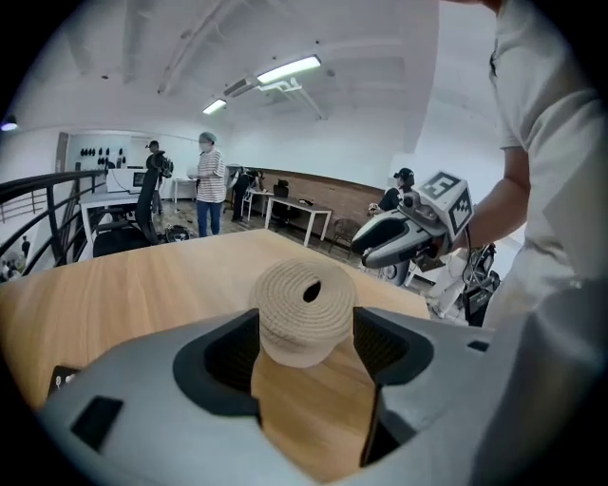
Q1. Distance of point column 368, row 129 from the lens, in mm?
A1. 2305 mm

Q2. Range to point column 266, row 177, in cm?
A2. 388.8 cm

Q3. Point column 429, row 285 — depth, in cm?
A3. 213.7 cm

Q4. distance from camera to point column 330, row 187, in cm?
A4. 303.4 cm

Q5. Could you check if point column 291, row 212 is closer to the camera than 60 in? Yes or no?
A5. no

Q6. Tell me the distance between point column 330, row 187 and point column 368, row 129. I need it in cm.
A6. 145.3 cm

